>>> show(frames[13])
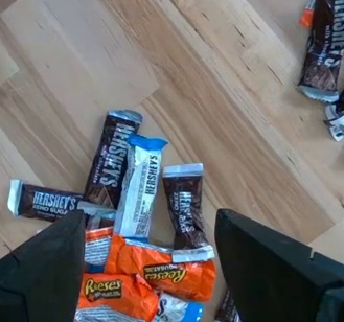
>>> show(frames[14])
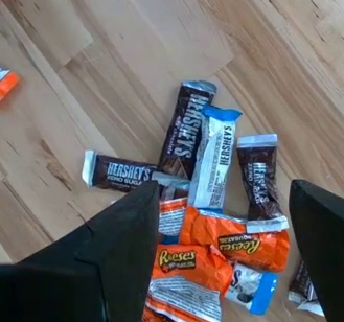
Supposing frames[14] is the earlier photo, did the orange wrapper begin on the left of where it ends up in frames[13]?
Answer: no
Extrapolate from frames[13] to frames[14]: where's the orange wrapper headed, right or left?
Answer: right
